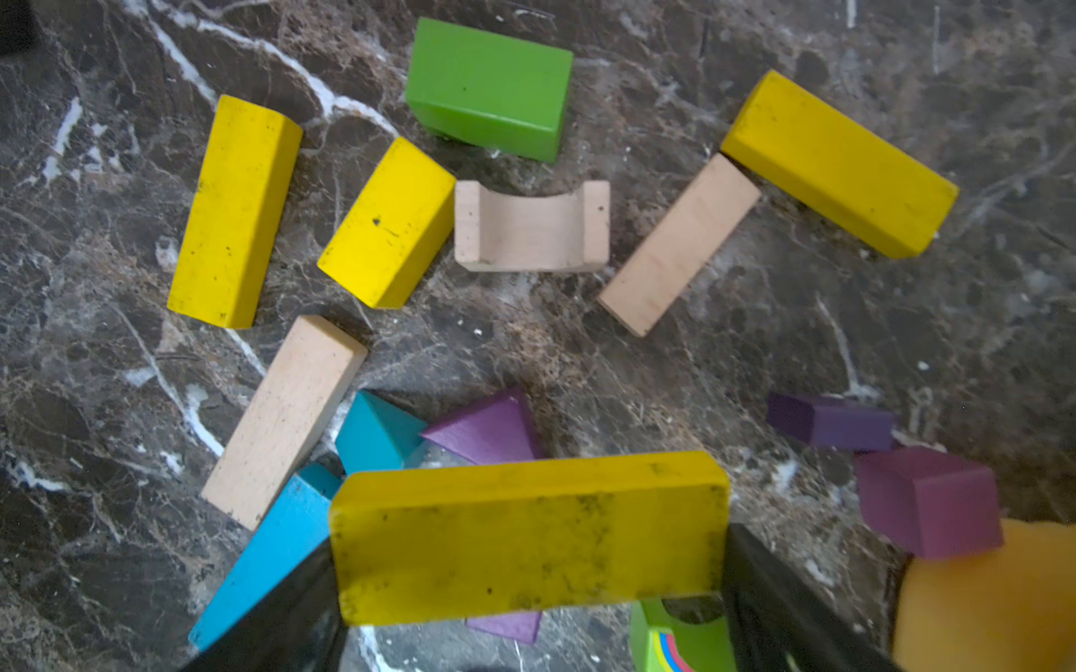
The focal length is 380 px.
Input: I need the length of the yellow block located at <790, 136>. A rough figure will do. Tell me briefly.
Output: Probably 4 inches.
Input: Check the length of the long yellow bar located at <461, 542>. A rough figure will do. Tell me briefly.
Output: About 4 inches, I think.
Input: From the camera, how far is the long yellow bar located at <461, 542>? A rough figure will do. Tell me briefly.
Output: Approximately 3 inches.
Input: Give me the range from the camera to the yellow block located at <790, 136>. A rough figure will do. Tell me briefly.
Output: 6 inches from the camera.
